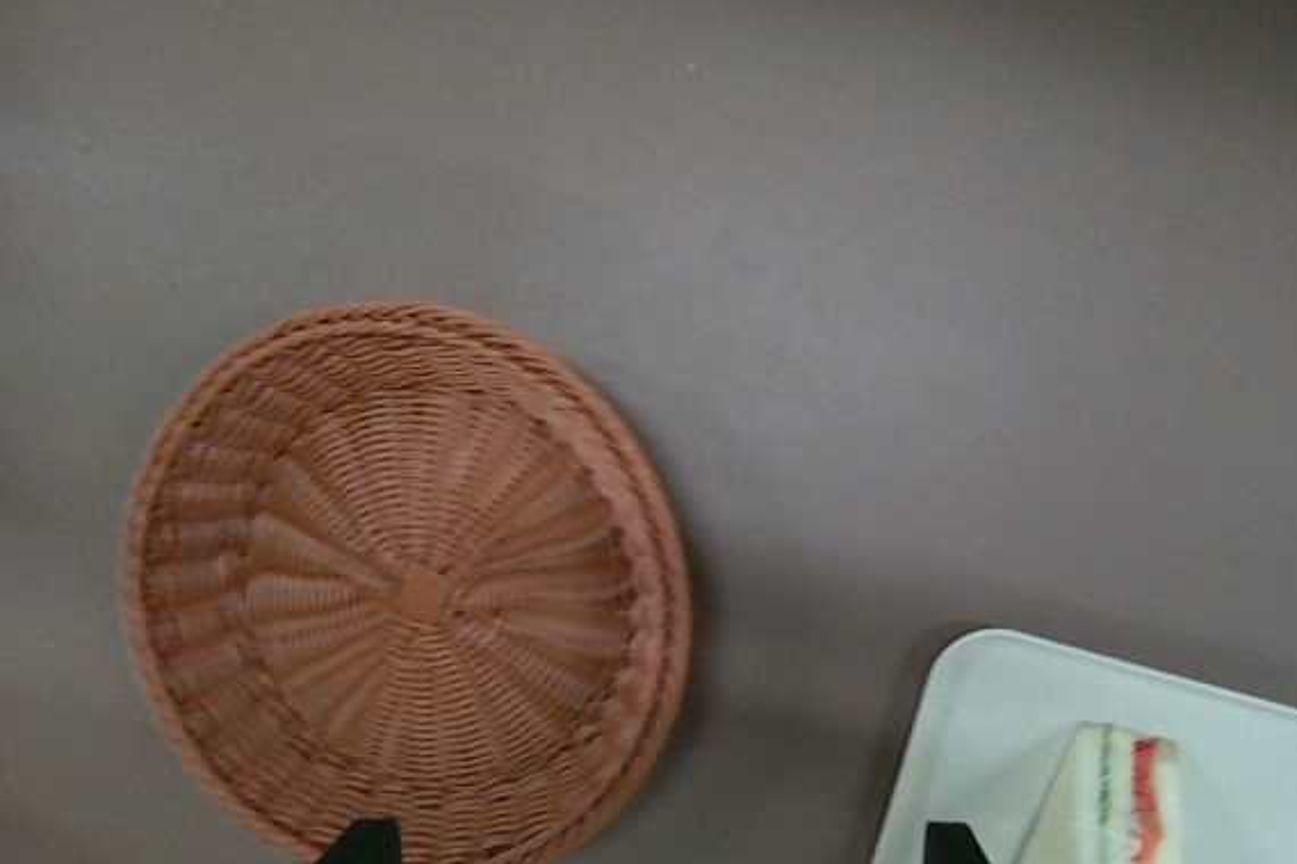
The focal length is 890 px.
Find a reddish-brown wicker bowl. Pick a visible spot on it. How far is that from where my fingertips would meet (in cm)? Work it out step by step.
Where the fingertips would meet: at (669, 833), depth: about 16.3 cm
Reddish-brown wicker bowl: at (400, 618), depth: about 46.8 cm
Forward = object depth - fingertip depth = 46.8 - 16.3 = 30.5 cm
Right of the fingertips: about -16.6 cm
Down from the fingertips: about -1.6 cm
Total distance = sqrt(forward^2 + right^2 + down^2) = sqrt(30.5^2 + (-16.6)^2 + (-1.6)^2) = 34.8 cm
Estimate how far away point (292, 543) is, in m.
0.47
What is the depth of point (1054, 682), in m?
0.45
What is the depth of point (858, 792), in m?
0.47
